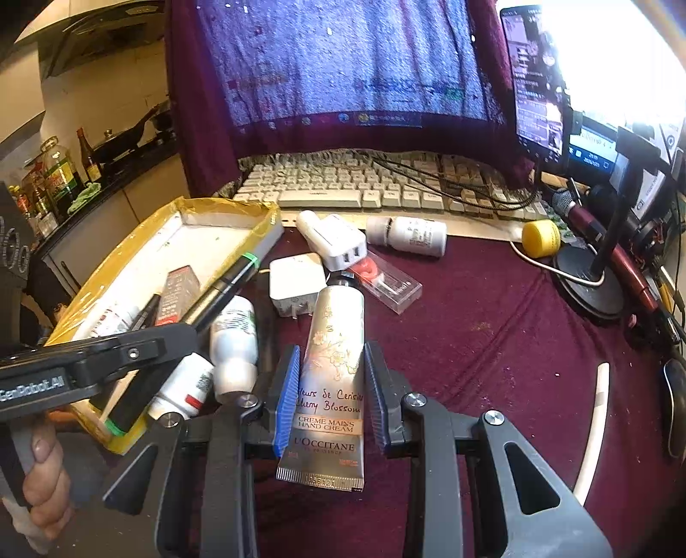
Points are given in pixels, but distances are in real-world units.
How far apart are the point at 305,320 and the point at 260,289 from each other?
0.159 ft

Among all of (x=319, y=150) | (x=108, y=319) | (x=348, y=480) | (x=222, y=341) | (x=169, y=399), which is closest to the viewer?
(x=348, y=480)

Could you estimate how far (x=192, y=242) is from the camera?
0.317 m

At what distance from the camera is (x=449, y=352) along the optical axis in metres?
0.170

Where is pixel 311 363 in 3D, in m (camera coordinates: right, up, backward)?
(-0.008, -0.035, -0.108)

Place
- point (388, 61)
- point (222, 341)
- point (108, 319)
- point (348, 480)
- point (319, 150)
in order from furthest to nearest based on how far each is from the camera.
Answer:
point (319, 150)
point (388, 61)
point (108, 319)
point (222, 341)
point (348, 480)

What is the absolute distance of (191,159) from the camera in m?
0.333

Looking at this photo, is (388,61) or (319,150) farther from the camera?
(319,150)

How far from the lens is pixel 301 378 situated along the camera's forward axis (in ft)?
0.349

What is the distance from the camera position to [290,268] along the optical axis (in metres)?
0.224

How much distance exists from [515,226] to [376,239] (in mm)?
179

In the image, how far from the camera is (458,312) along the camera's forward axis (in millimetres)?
193

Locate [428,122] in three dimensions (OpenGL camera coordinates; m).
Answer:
(0.134, 0.213, -0.291)

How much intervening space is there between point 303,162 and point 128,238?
27.0 centimetres

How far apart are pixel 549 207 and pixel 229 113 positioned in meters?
0.516

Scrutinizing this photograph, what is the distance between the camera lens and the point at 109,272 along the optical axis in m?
0.245

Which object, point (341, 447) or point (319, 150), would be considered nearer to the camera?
point (341, 447)

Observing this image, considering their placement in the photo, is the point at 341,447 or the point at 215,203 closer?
the point at 341,447

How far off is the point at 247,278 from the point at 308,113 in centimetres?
27.2

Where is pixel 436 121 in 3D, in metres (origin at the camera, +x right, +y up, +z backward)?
(0.143, 0.214, -0.286)

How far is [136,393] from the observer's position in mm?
102

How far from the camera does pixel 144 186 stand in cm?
79.4

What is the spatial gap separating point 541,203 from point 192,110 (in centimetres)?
49.6
